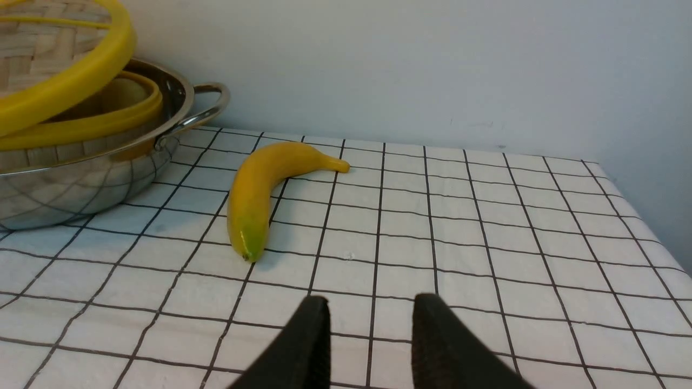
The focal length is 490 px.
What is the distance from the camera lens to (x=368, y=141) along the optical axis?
1.962ft

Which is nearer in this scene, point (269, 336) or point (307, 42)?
point (269, 336)

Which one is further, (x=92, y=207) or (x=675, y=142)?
(x=675, y=142)

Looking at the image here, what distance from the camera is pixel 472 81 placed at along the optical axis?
55.5cm

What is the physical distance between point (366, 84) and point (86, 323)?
14.70 inches

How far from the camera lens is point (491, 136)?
59.3 cm

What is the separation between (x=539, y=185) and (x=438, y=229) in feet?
0.521

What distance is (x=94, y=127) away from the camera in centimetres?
37.9

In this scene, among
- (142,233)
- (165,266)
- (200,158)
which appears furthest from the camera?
(200,158)

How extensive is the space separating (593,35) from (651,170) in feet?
0.653

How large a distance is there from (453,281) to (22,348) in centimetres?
29.7

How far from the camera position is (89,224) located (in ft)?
1.355

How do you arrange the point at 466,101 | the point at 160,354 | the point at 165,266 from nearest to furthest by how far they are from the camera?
the point at 160,354
the point at 165,266
the point at 466,101

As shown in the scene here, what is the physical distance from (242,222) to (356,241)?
0.098 metres

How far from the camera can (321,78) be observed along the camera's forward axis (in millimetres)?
561

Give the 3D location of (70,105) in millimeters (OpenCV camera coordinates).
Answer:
(-208, -72, 359)

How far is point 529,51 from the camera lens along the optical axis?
533 mm

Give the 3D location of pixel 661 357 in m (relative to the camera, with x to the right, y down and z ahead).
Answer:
(0.211, 0.107, 0.340)

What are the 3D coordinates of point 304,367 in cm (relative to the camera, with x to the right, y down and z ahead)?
(-0.9, 2.7, 8.2)

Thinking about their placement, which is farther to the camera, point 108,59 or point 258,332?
point 108,59

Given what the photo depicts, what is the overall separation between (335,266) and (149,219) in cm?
17.0

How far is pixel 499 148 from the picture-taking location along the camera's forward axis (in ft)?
1.972

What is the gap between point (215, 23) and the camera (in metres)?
0.532
